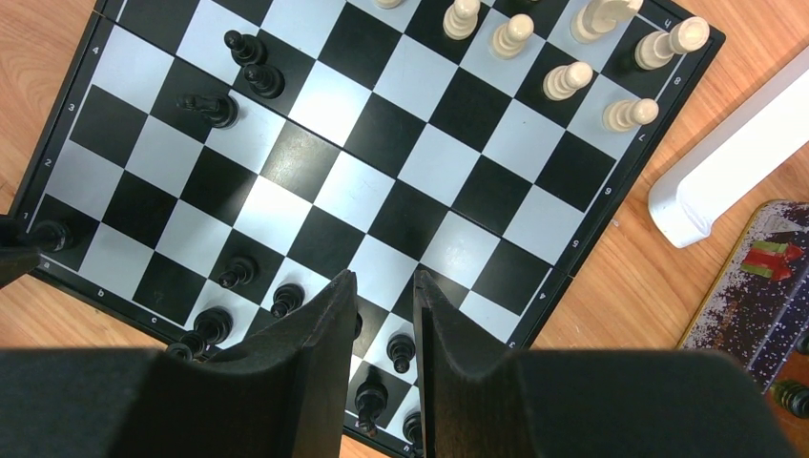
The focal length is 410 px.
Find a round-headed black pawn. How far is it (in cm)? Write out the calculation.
Pixel: (400, 343)
Opposite edges: (401, 334), (401, 372)
Size in the image = 372 - 334 = 38 px
Real size ≈ 2.0 cm
Depth = focal length × real size / size in the image = 410 × 2.0 / 38 = 21.6 cm
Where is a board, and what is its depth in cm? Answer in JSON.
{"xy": [411, 166], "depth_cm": 21.0}
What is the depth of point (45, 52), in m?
0.22
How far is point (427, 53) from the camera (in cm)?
20.2
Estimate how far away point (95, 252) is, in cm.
21.7
